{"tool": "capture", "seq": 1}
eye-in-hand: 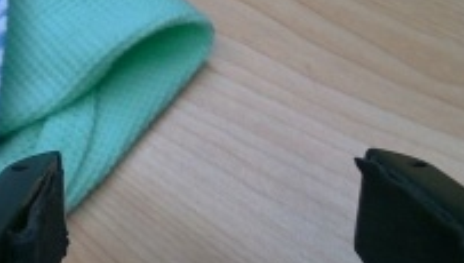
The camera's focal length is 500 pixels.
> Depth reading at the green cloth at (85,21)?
About 15.1 cm.
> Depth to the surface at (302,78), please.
About 17.1 cm.
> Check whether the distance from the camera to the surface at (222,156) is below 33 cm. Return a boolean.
True
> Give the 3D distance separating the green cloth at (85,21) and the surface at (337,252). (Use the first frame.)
About 10.2 cm.
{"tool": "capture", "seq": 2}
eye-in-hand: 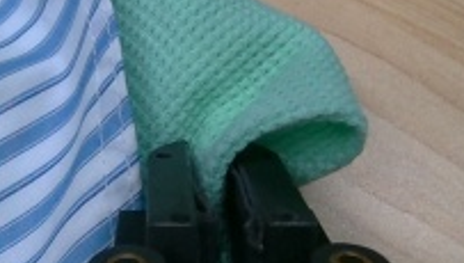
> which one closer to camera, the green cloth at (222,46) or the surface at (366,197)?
The green cloth at (222,46).
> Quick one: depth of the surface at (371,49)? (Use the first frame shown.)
About 17.9 cm.
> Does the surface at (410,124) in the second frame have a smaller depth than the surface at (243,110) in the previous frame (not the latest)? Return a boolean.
True
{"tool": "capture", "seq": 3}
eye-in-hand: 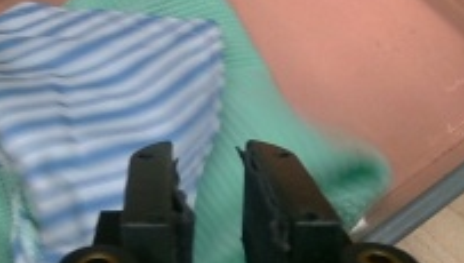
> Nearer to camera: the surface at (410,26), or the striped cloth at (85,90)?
The striped cloth at (85,90).
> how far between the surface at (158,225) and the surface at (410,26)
About 18.9 cm.
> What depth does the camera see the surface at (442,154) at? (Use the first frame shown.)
About 16.2 cm.
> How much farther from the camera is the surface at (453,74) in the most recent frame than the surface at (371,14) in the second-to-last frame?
7.9 cm.
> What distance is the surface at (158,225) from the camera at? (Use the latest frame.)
About 7.2 cm.
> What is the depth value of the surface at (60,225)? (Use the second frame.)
About 9.3 cm.
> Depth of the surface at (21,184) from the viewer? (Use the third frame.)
About 15.2 cm.
